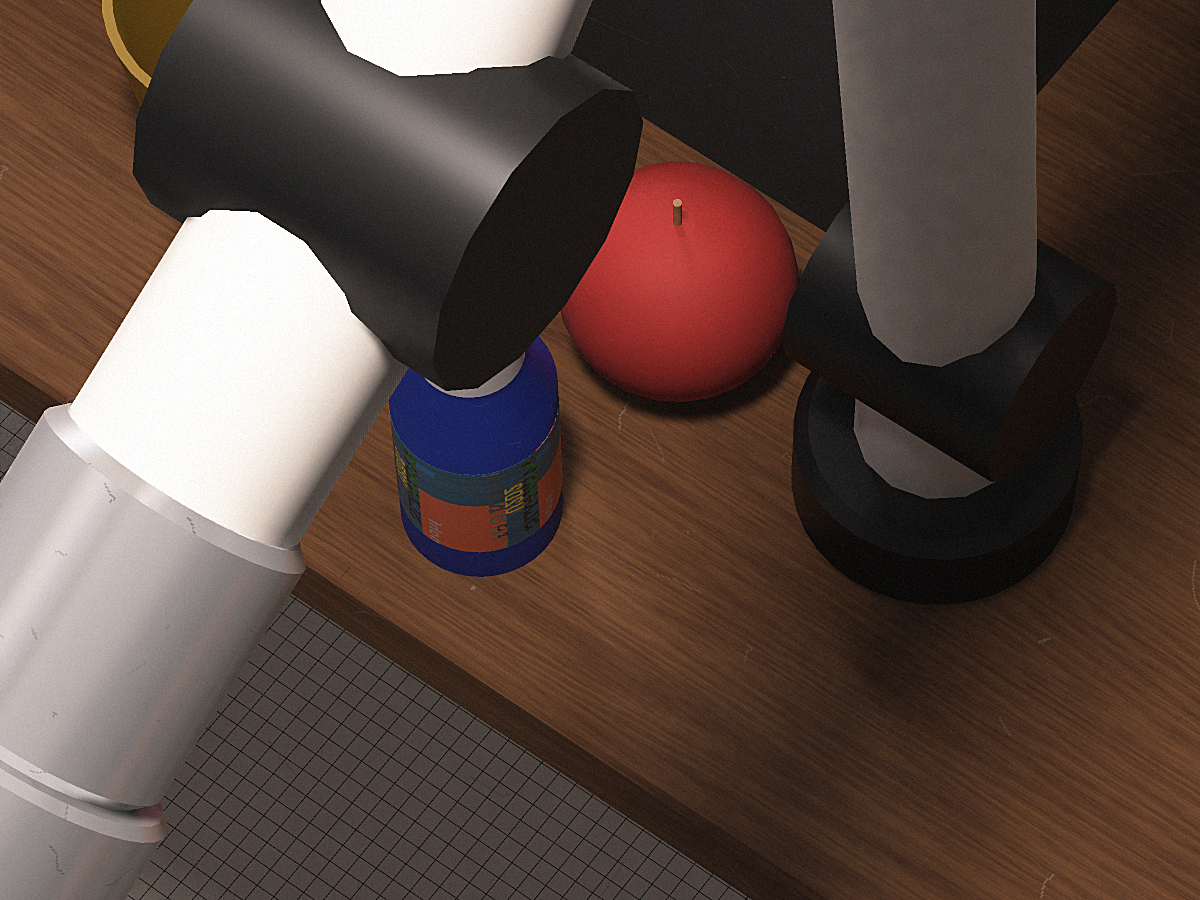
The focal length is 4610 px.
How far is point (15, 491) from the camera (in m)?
0.819
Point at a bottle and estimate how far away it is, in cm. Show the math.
Location: (481, 466)
Endpoints: (396, 468), (560, 451)
Size in the image = sqrt((560 - 396)**2 + (468 - 451)**2) = 165 px
True size ~ 4.6 cm
Distance from the camera = focal length * true size / size in the image = 4610 * 4.6 / 165 = 128.5 cm
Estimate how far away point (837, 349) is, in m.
1.231
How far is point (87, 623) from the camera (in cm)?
80.8
